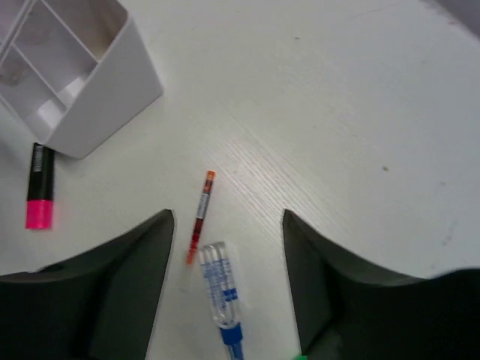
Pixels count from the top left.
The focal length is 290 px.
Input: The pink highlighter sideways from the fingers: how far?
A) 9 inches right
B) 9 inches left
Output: B)
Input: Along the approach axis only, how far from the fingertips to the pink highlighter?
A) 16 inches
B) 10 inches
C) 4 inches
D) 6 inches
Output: D)
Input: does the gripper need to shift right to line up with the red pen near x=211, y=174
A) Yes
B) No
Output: B)
